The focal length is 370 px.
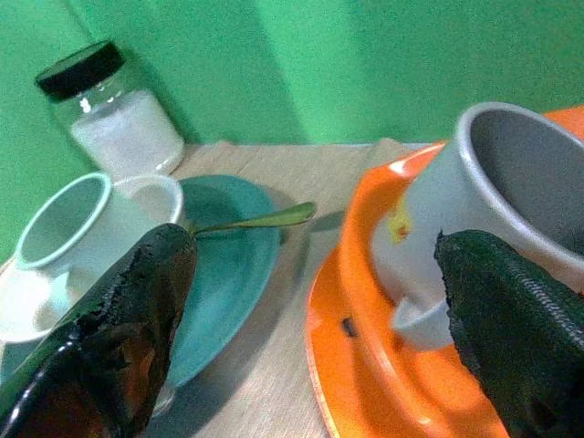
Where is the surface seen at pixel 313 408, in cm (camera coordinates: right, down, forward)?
(1.1, 9.9, 18.8)

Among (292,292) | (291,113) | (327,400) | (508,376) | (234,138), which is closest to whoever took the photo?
(508,376)

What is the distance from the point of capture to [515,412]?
0.222ft

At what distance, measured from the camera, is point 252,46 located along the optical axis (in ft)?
1.052

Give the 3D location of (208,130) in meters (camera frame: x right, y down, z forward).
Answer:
(-0.098, -0.098, 0.435)

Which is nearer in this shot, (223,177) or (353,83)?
(353,83)

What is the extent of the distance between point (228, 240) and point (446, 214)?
19.1cm

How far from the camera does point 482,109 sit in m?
0.141

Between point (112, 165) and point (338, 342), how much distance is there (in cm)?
33.8

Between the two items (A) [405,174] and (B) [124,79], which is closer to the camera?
(A) [405,174]

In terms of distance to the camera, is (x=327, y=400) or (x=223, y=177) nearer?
(x=327, y=400)

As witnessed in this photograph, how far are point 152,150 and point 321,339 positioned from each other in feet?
1.057

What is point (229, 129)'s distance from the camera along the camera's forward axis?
41.2 centimetres

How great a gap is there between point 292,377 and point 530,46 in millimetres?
233

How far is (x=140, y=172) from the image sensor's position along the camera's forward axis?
0.430 metres

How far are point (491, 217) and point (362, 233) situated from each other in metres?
0.079

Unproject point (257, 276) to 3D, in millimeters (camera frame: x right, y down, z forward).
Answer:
(-21, 39, 229)

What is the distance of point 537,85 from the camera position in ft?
0.740

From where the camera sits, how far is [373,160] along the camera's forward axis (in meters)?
0.311

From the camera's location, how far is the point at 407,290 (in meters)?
0.155

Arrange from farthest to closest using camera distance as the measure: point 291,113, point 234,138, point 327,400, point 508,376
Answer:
1. point 234,138
2. point 291,113
3. point 327,400
4. point 508,376

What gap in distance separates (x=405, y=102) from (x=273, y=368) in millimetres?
209

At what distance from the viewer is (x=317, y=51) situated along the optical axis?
29.1 centimetres
